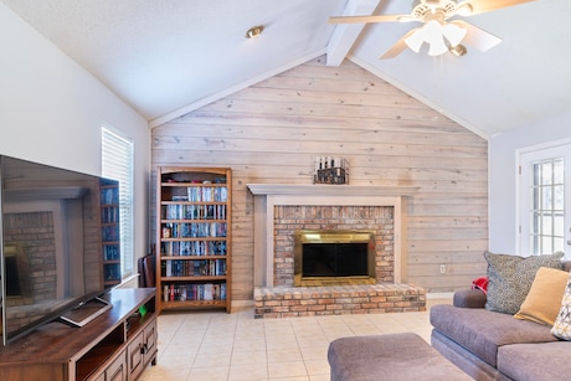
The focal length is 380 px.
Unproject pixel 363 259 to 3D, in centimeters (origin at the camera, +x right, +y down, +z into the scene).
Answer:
(103, 92, 487)

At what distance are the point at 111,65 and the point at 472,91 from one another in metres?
3.89

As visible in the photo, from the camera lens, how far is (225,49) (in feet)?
12.2

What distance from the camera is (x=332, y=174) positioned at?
16.2 ft

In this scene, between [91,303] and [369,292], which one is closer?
[91,303]

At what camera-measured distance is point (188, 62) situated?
367 centimetres

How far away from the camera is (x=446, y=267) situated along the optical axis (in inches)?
201

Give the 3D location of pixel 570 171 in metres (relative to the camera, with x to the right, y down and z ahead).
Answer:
(3.16, -0.21, 3.90)

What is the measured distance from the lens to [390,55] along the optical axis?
3.06 metres

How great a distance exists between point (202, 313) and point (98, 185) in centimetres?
243

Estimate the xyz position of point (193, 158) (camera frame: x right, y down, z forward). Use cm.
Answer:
(-113, -39, 492)

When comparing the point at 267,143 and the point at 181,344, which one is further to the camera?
the point at 267,143

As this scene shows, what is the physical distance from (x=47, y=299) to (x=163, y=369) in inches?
48.7

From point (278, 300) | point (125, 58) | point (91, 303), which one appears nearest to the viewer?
point (91, 303)

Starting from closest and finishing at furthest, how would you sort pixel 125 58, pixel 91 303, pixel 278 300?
pixel 91 303 < pixel 125 58 < pixel 278 300

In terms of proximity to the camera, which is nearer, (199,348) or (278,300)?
(199,348)

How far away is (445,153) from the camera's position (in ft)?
17.1

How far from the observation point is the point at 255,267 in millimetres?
4856

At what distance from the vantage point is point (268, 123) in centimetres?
499

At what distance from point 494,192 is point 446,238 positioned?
94 centimetres

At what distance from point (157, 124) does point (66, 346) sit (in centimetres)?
341

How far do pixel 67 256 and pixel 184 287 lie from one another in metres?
2.46

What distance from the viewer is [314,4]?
141 inches
